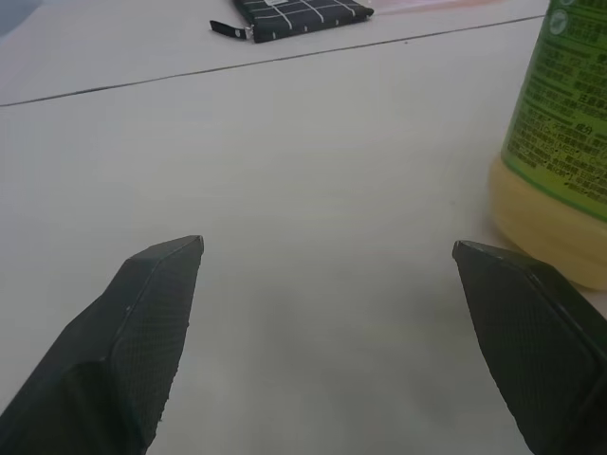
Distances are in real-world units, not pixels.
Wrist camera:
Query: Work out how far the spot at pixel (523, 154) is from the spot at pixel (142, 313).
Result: 12 centimetres
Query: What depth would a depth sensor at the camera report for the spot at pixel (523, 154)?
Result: 12 centimetres
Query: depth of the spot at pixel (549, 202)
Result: 12 centimetres
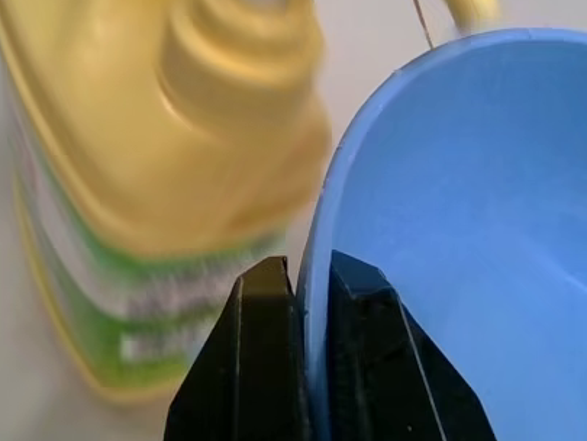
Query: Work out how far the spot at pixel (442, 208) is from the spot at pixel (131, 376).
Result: 13 centimetres
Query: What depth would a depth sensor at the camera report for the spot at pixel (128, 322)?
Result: 17 centimetres
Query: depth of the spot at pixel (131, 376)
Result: 21 centimetres
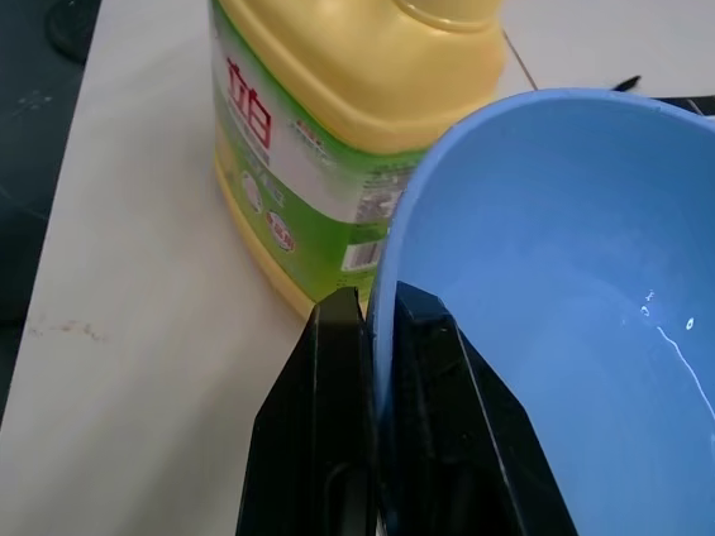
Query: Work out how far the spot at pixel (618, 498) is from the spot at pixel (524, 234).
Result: 7 centimetres
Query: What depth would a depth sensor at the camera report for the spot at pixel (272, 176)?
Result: 20 centimetres
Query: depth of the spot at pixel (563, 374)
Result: 14 centimetres
